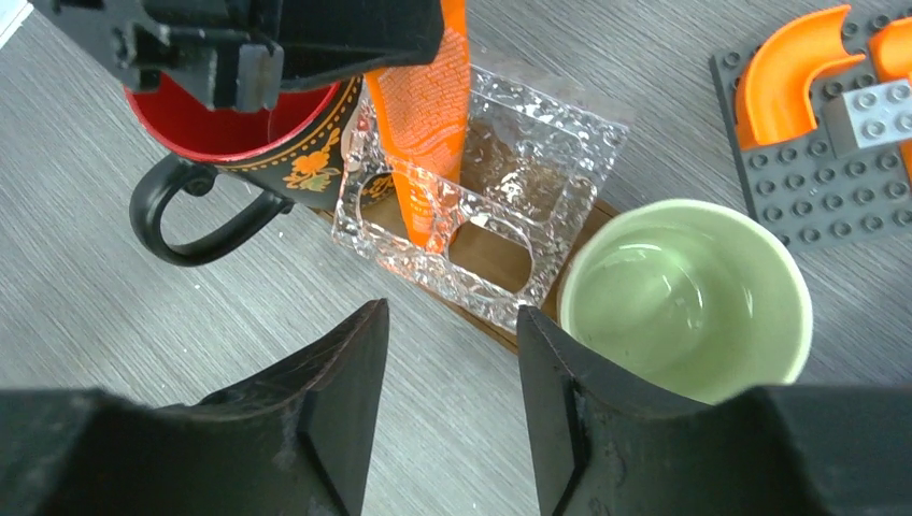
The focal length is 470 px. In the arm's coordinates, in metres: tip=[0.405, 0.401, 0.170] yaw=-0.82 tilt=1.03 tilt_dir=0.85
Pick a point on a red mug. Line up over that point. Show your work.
Red mug: at (273, 147)
Where the gripper would land: (467, 314)
Gap right in the picture: about -0.071 m
Gap up in the picture: about 0.062 m
Picture right, in the arm's axes = (cos(yaw), sin(yaw)) = (cos(-0.82), sin(-0.82)) = (0.682, -0.731)
Picture up, in the arm's axes = (-sin(yaw), cos(yaw)) = (0.731, 0.682)
Move = gap right * picture right + gap up * picture up = -0.071 * (0.682, -0.731) + 0.062 * (0.731, 0.682) = (-0.003, 0.094) m
Target = tip + move = (0.405, 0.401) + (-0.003, 0.094) = (0.402, 0.495) m
Distance to move = sqrt((-0.003)^2 + 0.094^2) = 0.094 m
Lined up before the move (within 0.02 m)? 0.094 >= 0.02, so no
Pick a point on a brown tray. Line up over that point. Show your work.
Brown tray: at (501, 263)
Where the gripper would land: (467, 314)
Gap right in the picture: about 0.014 m
Gap up in the picture: about 0.021 m
Picture right, in the arm's axes = (cos(yaw), sin(yaw)) = (cos(-0.82), sin(-0.82)) = (0.682, -0.731)
Picture up, in the arm's axes = (-sin(yaw), cos(yaw)) = (0.731, 0.682)
Move = gap right * picture right + gap up * picture up = 0.014 * (0.682, -0.731) + 0.021 * (0.731, 0.682) = (0.025, 0.004) m
Target = tip + move = (0.405, 0.401) + (0.025, 0.004) = (0.430, 0.405) m
Distance to move = sqrt(0.025^2 + 0.004^2) = 0.025 m
Lined up before the move (within 0.02 m)? 0.025 >= 0.02, so no
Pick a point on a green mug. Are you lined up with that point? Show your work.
Green mug: at (685, 298)
Where the gripper would land: (467, 314)
Gap right in the picture: about 0.108 m
Gap up in the picture: about 0.010 m
Picture right, in the arm's axes = (cos(yaw), sin(yaw)) = (cos(-0.82), sin(-0.82)) = (0.682, -0.731)
Picture up, in the arm's axes = (-sin(yaw), cos(yaw)) = (0.731, 0.682)
Move = gap right * picture right + gap up * picture up = 0.108 * (0.682, -0.731) + 0.010 * (0.731, 0.682) = (0.081, -0.072) m
Target = tip + move = (0.405, 0.401) + (0.081, -0.072) = (0.486, 0.329) m
Distance to move = sqrt(0.081^2 + (-0.072)^2) = 0.108 m
Lined up (within 0.02 m)? 0.108 >= 0.02, so no
